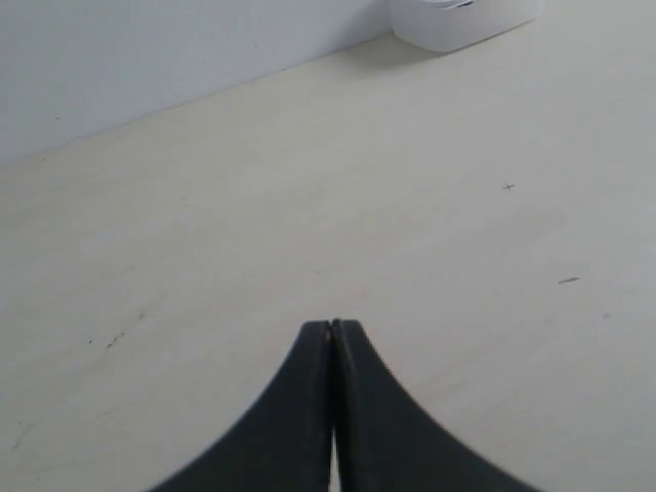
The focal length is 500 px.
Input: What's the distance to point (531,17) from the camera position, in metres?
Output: 0.661 m
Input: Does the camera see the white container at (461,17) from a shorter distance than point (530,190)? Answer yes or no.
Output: no
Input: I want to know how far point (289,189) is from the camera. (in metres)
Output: 0.460 m
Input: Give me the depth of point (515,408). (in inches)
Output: 10.4 in
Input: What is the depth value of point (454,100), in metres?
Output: 0.535 m
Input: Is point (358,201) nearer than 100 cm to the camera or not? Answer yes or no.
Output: yes
